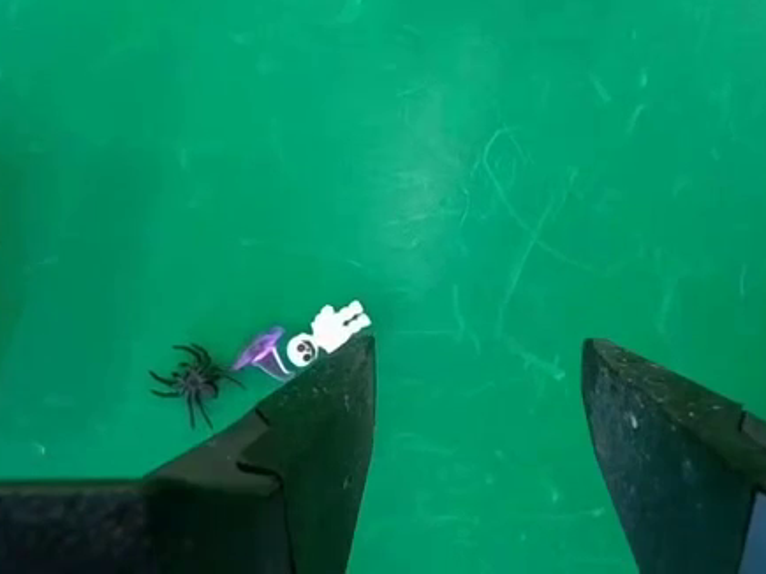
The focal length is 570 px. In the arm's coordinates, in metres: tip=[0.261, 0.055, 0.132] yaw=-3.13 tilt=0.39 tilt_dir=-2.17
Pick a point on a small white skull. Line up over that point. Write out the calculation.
Small white skull: at (323, 326)
Where the gripper would land: (379, 298)
Error right in the image ~ -0.024 m
Error up in the image ~ -0.011 m
Image right, in the arm's axes = (cos(yaw), sin(yaw)) = (cos(-3.13), sin(-3.13)) = (-1.000, -0.012)
Image up, in the arm's axes = (-sin(yaw), cos(yaw)) = (0.012, -1.000)
Move = error right * image right + error up * image up = -0.024 * (-1.000, -0.012) + (-0.011) * (0.012, -1.000) = (0.024, 0.011) m
Goal = tip + move = (0.261, 0.055) + (0.024, 0.011) = (0.285, 0.066) m
Length of the move = sqrt(0.024**2 + 0.011**2) = 0.026 m
Lined up before moving (within 0.02 m)? 0.026 >= 0.02, so no
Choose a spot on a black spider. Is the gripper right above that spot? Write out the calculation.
Black spider: at (191, 374)
Where the gripper would land: (379, 298)
Error right in the image ~ -0.075 m
Error up in the image ~ -0.028 m
Image right, in the arm's axes = (cos(yaw), sin(yaw)) = (cos(-3.13), sin(-3.13)) = (-1.000, -0.012)
Image up, in the arm's axes = (-sin(yaw), cos(yaw)) = (0.012, -1.000)
Move = error right * image right + error up * image up = -0.075 * (-1.000, -0.012) + (-0.028) * (0.012, -1.000) = (0.075, 0.029) m
Goal = tip + move = (0.261, 0.055) + (0.075, 0.029) = (0.336, 0.084) m
Length of the move = sqrt(0.075**2 + 0.029**2) = 0.080 m
Lined up (within 0.02 m)? 0.080 >= 0.02, so no
